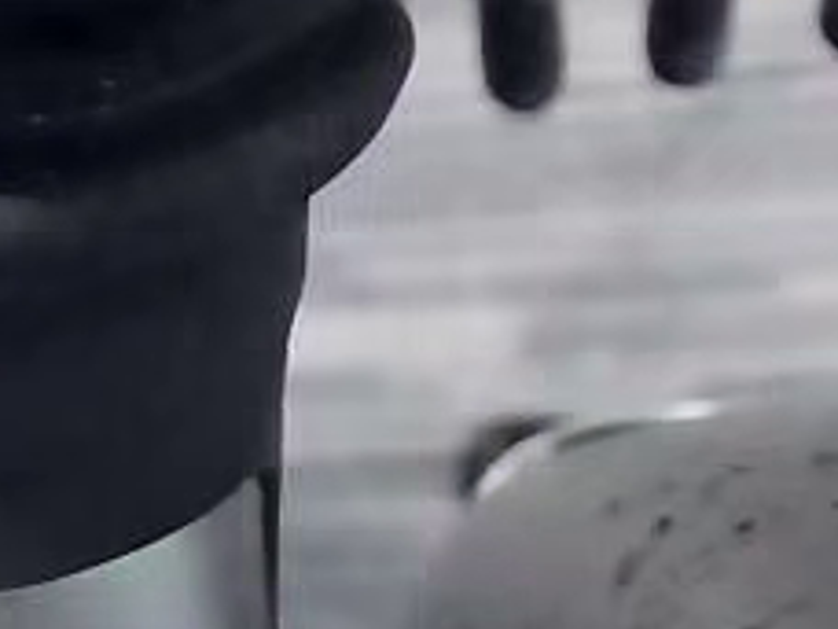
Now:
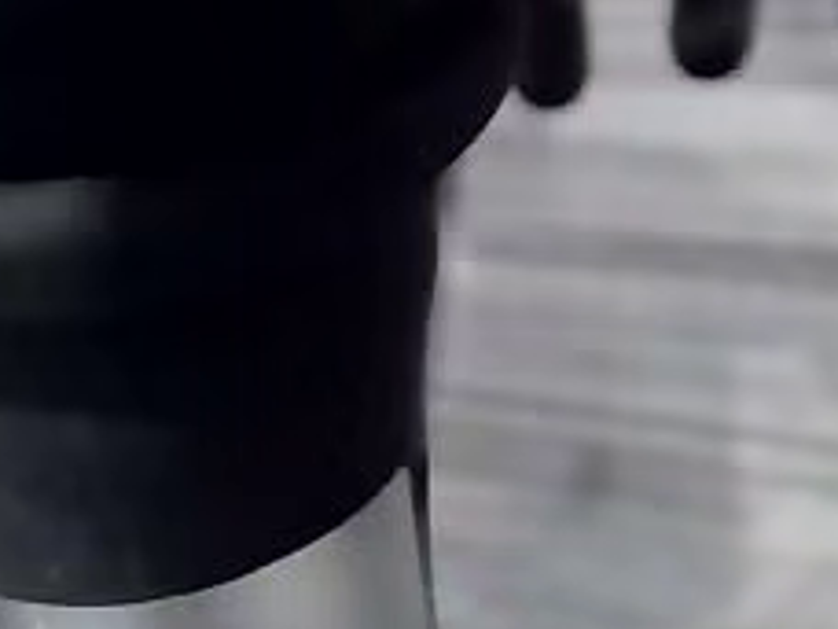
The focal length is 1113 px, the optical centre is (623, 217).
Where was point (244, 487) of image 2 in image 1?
on the gripper
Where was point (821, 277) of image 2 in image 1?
[372, 495]
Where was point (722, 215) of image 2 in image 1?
hidden
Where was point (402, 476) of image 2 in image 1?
on the gripper
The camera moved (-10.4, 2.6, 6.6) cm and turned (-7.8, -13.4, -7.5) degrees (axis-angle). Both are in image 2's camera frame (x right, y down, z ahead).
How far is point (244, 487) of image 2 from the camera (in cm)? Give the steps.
In image 1: it moves with the camera, so can't triangulate
Depth by eye ≈ 6.2 cm
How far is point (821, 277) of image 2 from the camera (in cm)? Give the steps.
In image 1: (372, 495)
Lens distortion: small
Without the rotation = (372, 495) rotated by (7.8, 13.4, 7.5) degrees = (616, 316)
Disparity in x = 616 − 821 = -205 px
Pixels from centre = 616 − 623 = -7 px
Depth = (focal length × move right − pixels from centre × move ahead) ÷ disparity = (1113 × (-10.4) − (-7) × 6.6) ÷ (-205) = (-11575.2 − (-46.2)) ÷ (-205) = -11529 ÷ (-205) = 56.2 cm
